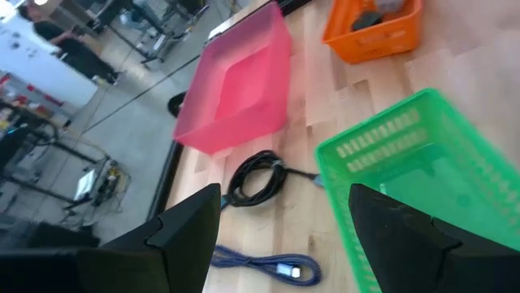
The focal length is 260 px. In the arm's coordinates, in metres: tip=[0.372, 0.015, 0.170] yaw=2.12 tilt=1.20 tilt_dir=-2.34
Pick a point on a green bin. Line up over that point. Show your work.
Green bin: pixel (416, 153)
Going straight down, the gripper lands at: (365, 272)
Error right in the picture ≈ 0.065 m
Error up in the picture ≈ 0.108 m
Picture right, in the arm's axes = (cos(yaw), sin(yaw)) = (cos(2.12), sin(2.12)) = (-0.522, 0.853)
Picture up, in the arm's axes = (-sin(yaw), cos(yaw)) = (-0.853, -0.522)
Move = error right · picture right + error up · picture up = 0.065 · (-0.522, 0.853) + 0.108 · (-0.853, -0.522) = (-0.126, -0.001) m
Target = tip + move = (0.372, 0.015) + (-0.126, -0.001) = (0.246, 0.014) m
Distance to move = √((-0.126)² + (-0.001)²) = 0.126 m
Lined up before the move (within 0.02 m)? 0.126 ≥ 0.02, so no
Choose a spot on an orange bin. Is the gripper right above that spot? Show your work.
Orange bin: pixel (387, 39)
Going straight down, the gripper lands at: (365, 272)
Error right in the picture ≈ 0.093 m
Error up in the picture ≈ 0.241 m
Picture right, in the arm's axes = (cos(yaw), sin(yaw)) = (cos(2.12), sin(2.12)) = (-0.522, 0.853)
Picture up, in the arm's axes = (-sin(yaw), cos(yaw)) = (-0.853, -0.522)
Move = error right · picture right + error up · picture up = 0.093 · (-0.522, 0.853) + 0.241 · (-0.853, -0.522) = (-0.254, -0.046) m
Target = tip + move = (0.372, 0.015) + (-0.254, -0.046) = (0.118, -0.031) m
Distance to move = √((-0.254)² + (-0.046)²) = 0.258 m
Lined up (within 0.02 m)? 0.258 ≥ 0.02, so no
